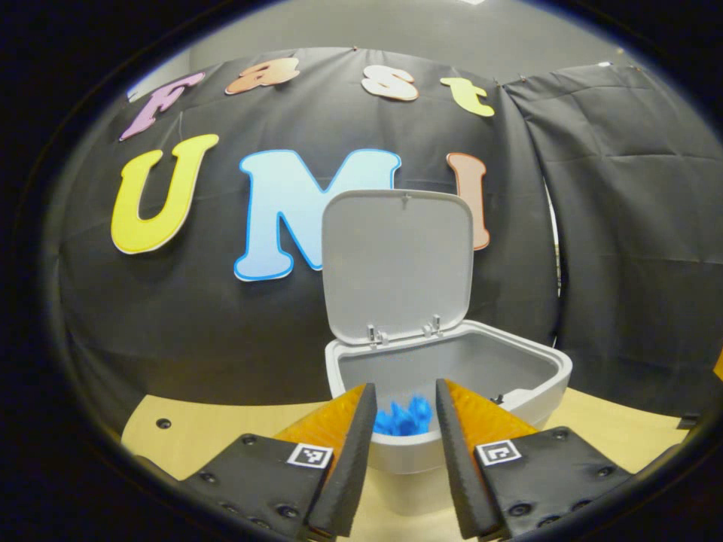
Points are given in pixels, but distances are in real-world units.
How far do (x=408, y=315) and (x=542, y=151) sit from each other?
109.3 cm

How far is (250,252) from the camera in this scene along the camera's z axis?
18.73 inches

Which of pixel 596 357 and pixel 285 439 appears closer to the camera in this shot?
pixel 285 439

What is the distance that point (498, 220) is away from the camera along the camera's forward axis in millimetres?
692

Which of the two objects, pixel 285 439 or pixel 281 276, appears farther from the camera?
pixel 281 276

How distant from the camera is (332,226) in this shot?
27.7 centimetres

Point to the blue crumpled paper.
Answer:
(402, 419)

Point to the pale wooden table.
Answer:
(221, 433)

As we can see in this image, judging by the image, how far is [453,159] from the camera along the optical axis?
2.065 ft

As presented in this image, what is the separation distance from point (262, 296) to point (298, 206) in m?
0.231

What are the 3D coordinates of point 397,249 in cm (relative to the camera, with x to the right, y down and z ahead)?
(4.5, -3.1, 30.1)

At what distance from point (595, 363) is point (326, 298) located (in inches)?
38.12

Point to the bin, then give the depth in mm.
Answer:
(523, 369), 211 mm

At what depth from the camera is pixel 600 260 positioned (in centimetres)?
54.4

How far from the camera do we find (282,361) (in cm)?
49.7

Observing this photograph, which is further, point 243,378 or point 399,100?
point 399,100

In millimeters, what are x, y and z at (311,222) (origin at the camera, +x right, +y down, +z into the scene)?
(-112, -120, 513)

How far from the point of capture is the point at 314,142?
53.4 centimetres

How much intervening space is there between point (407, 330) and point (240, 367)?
0.410m

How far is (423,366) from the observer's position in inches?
12.70
